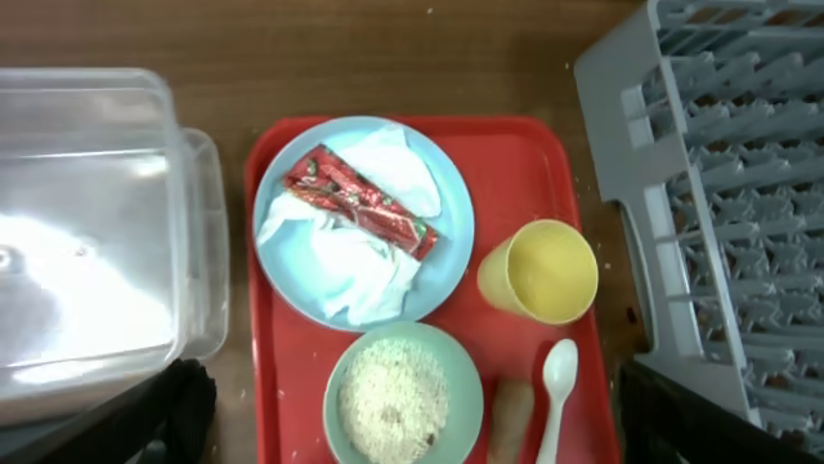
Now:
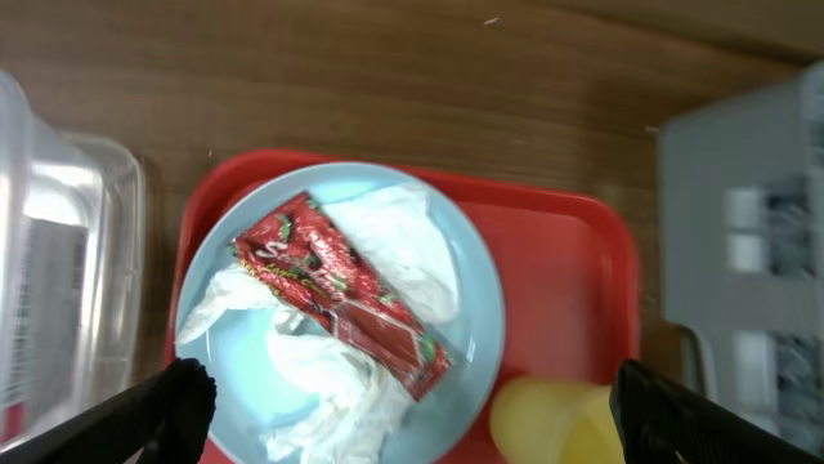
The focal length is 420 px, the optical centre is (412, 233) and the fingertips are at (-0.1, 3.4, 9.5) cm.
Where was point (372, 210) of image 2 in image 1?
[369, 148]
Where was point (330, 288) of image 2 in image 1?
[349, 201]
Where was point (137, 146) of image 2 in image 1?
[207, 133]
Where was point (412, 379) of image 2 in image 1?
[414, 248]
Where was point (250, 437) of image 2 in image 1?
[313, 305]
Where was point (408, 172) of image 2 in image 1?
[388, 119]
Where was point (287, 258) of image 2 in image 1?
[316, 186]
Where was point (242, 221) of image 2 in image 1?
[283, 167]
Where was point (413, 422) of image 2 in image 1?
[421, 288]
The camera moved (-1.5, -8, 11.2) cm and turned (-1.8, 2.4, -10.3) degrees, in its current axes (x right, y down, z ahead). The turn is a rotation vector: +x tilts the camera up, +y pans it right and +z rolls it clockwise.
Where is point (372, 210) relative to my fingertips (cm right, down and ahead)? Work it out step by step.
In image 1: (369, 148)
Lens distortion: small
Corrected for the turn = (369, 148) rotated by (1.8, -2.4, 10.3) degrees = (368, 126)
Disparity in y = 126 - 210 = -84 px
Pixels from centre = 126 - 233 = -107 px
Depth = (focal length * move down - pixels from centre * move ahead) / disparity = (420 * (-8) - (-107) * 11.2) / (-84) = (-3360 - (-1198.4)) / (-84) = -2161.6 / (-84) = 25.7 cm
Right of the camera = (x - centre x) * depth / focal length = (372 - 412) * 25.7 / 420 = -2.4 cm
Down from the camera = (y - centre y) * depth / focal length = (210 - 233) * 25.7 / 420 = -1.4 cm
From the fingertips = (right, down, depth) - fingertips = (-2.4, -1.4, 25.7) - (-0.1, 3.4, 9.5) = (-2.3, -4.8, 16.2) cm
Between the fingers? no
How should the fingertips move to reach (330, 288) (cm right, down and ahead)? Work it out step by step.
In image 1: (349, 201)
Lens distortion: small
Corrected for the turn = (349, 201) rotated by (1.8, -2.4, 10.3) degrees = (339, 175)
Disparity in y = 175 - 288 = -113 px
Pixels from centre = 175 - 233 = -58 px
Depth = (focal length * move down - pixels from centre * move ahead) / disparity = (420 * (-8) - (-58) * 11.2) / (-113) = (-3360 - (-649.6)) / (-113) = -2710.4 / (-113) = 24.0 cm
Right of the camera = (x - centre x) * depth / focal length = (330 - 412) * 24.0 / 420 = -4.7 cm
Down from the camera = (y - centre y) * depth / focal length = (288 - 233) * 24.0 / 420 = 3.1 cm
From the fingertips = (right, down, depth) - fingertips = (-4.7, 3.1, 24.0) - (-0.1, 3.4, 9.5) = (-4.6, -0.3, 14.5) cm
Between the fingers? no
